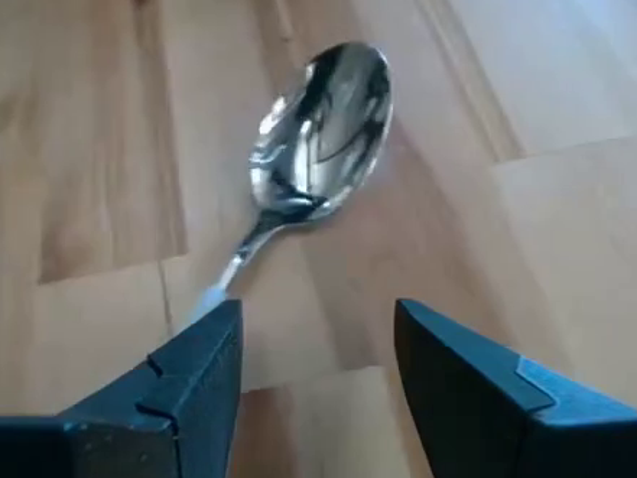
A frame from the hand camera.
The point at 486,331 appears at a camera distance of 119 millimetres.
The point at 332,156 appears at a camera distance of 127 millimetres.
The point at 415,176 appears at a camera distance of 137 millimetres.
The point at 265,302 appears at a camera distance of 123 millimetres.
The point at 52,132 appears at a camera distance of 146 millimetres.
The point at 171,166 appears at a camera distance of 140 millimetres.
